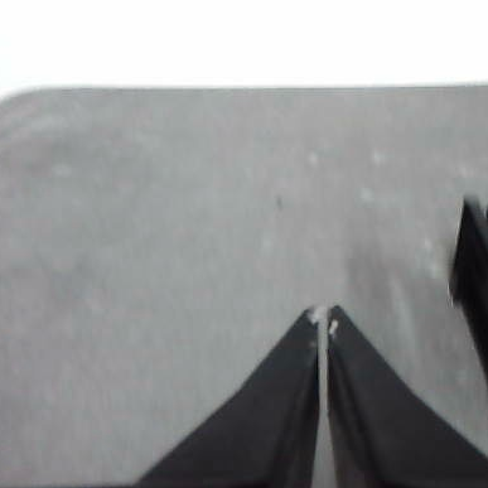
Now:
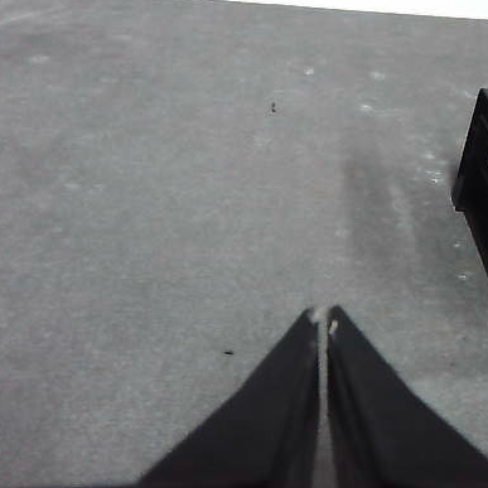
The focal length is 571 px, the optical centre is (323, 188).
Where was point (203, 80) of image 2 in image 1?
[214, 178]
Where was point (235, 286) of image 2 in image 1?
hidden
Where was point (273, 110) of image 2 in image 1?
[279, 205]
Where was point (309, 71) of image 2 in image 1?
[313, 158]
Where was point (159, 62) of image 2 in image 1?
[172, 162]
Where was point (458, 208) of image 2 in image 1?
[455, 303]
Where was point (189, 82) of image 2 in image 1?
[201, 182]
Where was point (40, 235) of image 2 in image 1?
[69, 362]
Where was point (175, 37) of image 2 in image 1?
[187, 133]
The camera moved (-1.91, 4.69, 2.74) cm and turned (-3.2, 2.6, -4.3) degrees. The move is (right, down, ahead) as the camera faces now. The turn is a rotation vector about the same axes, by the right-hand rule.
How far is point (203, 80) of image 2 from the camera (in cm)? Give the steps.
Same point in image 1: (214, 178)
Lens distortion: small
With the camera's turn undone = (214, 178) rotated by (3.2, -2.6, 4.3) degrees = (189, 137)
Disparity in y = 137 - 80 = 57 px
Pixels from centre = 137 - 188 = -51 px
Depth = (focal length · move down - pixels from centre · move ahead) / disparity = (571 · 4.69 - (-51) · 2.74) / 57 = (2677.99 - (-139.74)) / 57 = 2817.73 / 57 = 49.4 cm
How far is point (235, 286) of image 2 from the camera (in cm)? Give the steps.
Same point in image 1: hidden, so can't triangulate
Estimated depth ≈ 29.0 cm
